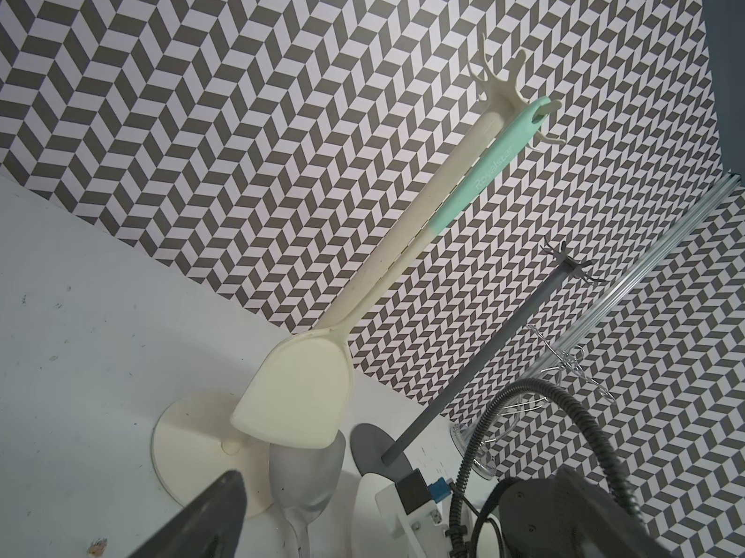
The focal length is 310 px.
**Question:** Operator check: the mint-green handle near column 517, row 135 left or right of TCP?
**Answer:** right

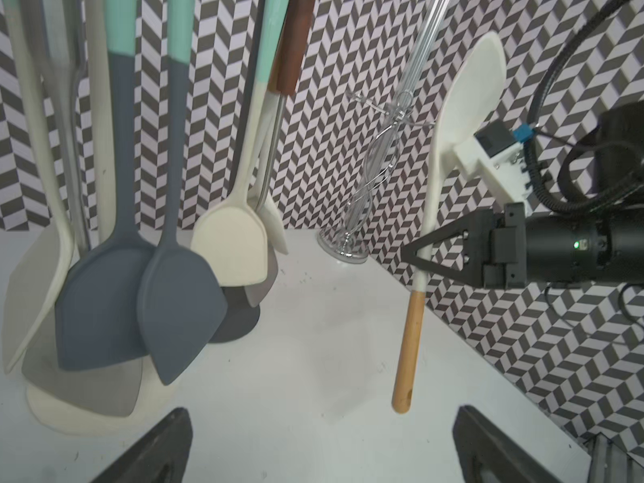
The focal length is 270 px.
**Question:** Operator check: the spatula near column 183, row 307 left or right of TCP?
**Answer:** left

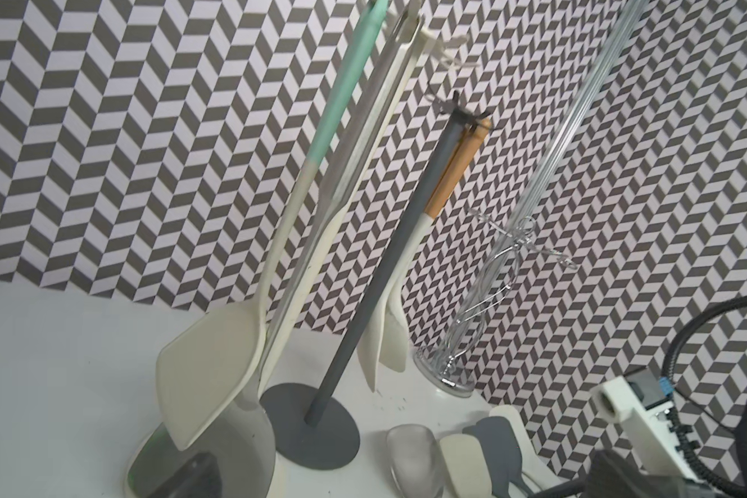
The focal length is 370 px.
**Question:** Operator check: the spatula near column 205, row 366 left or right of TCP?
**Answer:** left

